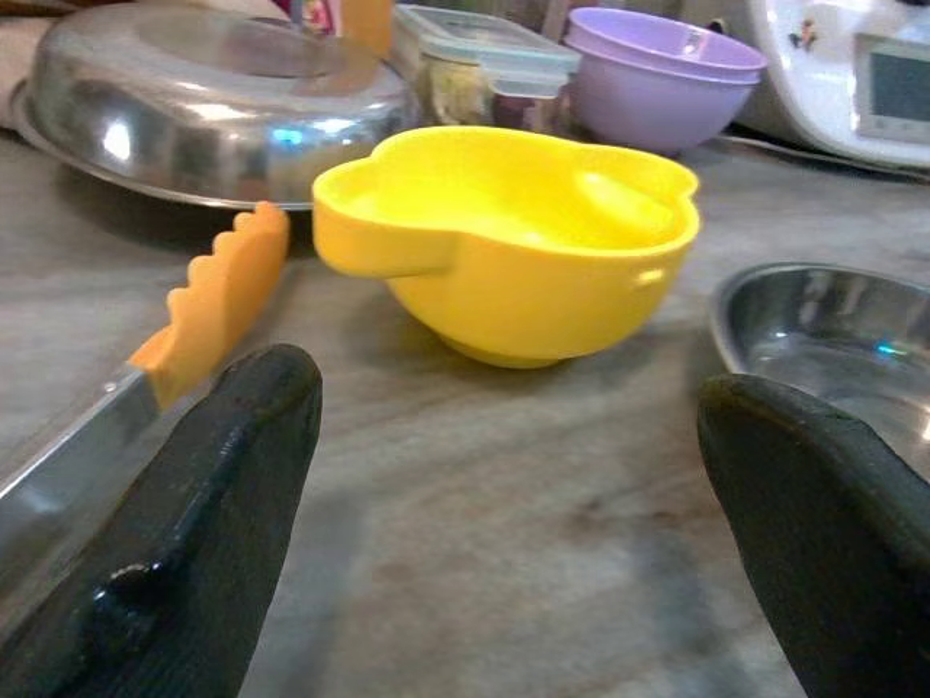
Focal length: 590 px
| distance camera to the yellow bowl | 6.0in |
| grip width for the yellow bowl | 4.1in |
